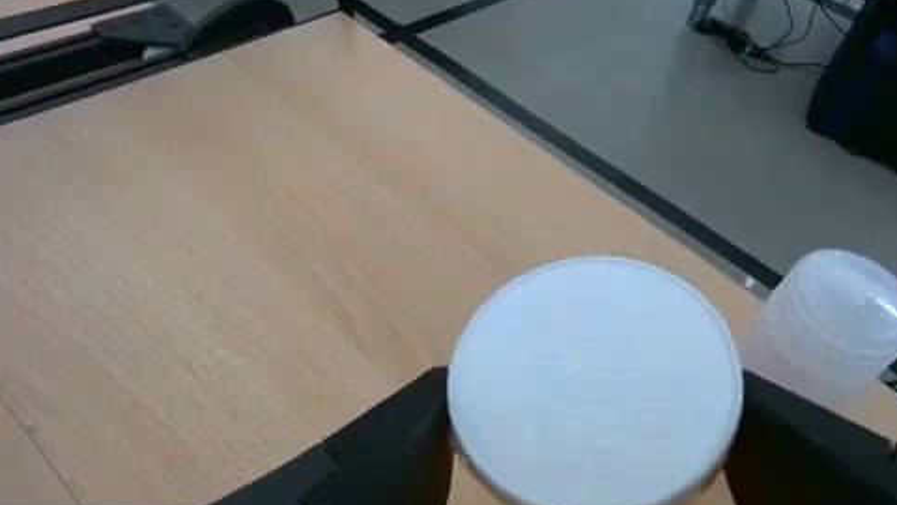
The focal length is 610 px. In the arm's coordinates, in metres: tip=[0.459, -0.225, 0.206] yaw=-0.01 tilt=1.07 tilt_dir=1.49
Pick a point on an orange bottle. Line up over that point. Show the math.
Orange bottle: pixel (600, 436)
Where the gripper would land: (584, 389)
Error right in the picture ≈ -0.002 m
Error up in the picture ≈ -0.016 m
Picture right, in the arm's axes = (cos(yaw), sin(yaw)) = (cos(-0.01), sin(-0.01)) = (1.000, -0.010)
Picture up, in the arm's axes = (-sin(yaw), cos(yaw)) = (0.010, 1.000)
Move = error right × picture right + error up × picture up = -0.002 × (1.000, -0.010) + (-0.016) × (0.010, 1.000) = (-0.002, -0.016) m
Target = tip + move = (0.459, -0.225) + (-0.002, -0.016) = (0.457, -0.241) m
Length of the move = √((-0.002)² + (-0.016)²) = 0.016 m
Lined up before moving (within 0.02 m)? 0.016 < 0.02, so yes
